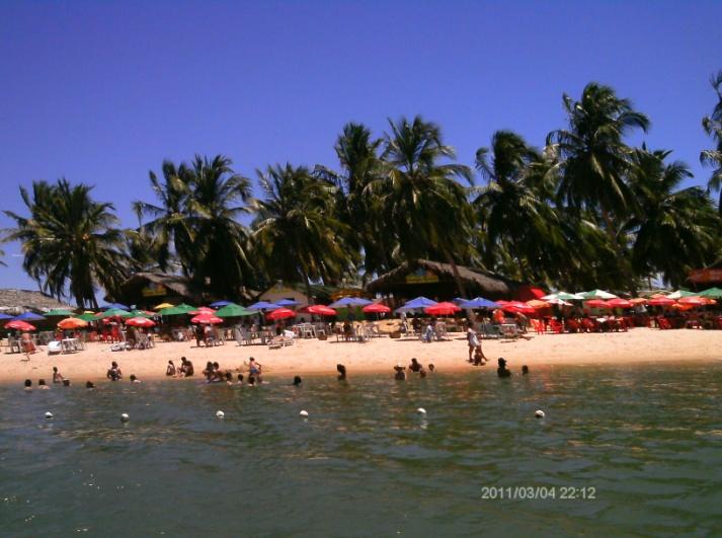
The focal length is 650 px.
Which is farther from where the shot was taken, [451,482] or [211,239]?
[211,239]

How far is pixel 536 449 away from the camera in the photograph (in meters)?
10.7

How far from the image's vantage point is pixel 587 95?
117ft

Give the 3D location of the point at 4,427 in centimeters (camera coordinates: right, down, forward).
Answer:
(-843, 374, 1537)

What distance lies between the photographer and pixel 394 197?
3616 cm

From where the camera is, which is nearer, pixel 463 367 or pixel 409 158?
pixel 463 367

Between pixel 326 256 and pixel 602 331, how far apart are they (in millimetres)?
17879

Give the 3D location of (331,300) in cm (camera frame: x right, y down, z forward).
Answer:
(-178, 191, 3947)

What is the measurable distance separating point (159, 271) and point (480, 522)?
139 feet

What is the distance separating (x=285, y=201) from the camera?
39250 mm

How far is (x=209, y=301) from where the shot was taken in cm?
4150

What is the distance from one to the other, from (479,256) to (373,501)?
4085 cm

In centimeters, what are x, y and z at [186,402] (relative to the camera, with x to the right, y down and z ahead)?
(-465, 357, 1734)

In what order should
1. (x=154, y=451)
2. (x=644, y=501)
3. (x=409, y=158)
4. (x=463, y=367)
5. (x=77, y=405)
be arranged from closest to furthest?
(x=644, y=501)
(x=154, y=451)
(x=77, y=405)
(x=463, y=367)
(x=409, y=158)

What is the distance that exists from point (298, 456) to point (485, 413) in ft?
14.7

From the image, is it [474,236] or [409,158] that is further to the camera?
[474,236]

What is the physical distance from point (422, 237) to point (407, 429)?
2385 cm

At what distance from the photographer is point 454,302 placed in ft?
95.9

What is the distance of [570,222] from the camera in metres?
40.8

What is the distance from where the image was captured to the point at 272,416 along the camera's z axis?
14.7 m

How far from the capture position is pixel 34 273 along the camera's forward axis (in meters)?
41.8

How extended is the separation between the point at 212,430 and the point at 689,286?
36307 millimetres

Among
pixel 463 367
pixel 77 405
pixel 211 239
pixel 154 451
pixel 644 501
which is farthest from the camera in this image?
pixel 211 239
